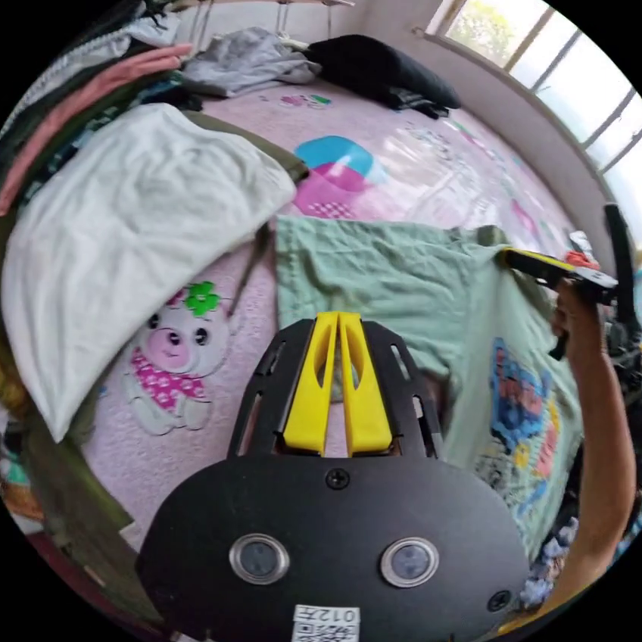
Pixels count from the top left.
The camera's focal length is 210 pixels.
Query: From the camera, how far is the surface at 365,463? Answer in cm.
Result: Approximately 5.0 centimetres.
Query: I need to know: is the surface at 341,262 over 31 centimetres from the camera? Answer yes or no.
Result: No
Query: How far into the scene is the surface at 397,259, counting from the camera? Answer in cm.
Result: I'd estimate 25.9 centimetres.
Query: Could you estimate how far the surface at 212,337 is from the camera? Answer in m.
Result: Around 0.206 metres.
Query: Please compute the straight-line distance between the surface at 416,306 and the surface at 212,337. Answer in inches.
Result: Estimated: 9.2 inches.
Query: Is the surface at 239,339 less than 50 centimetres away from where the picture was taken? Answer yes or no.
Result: Yes
